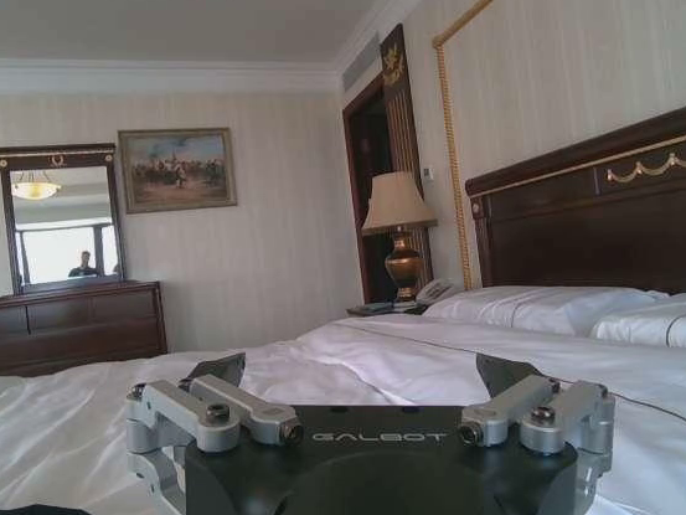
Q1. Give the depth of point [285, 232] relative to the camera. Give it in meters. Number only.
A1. 3.820

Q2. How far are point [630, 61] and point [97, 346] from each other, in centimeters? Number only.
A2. 299.2

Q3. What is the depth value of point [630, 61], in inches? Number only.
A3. 60.2

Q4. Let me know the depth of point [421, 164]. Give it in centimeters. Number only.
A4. 287.0

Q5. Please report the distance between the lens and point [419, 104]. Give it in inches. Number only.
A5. 110.6

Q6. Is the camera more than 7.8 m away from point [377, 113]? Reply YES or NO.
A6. NO

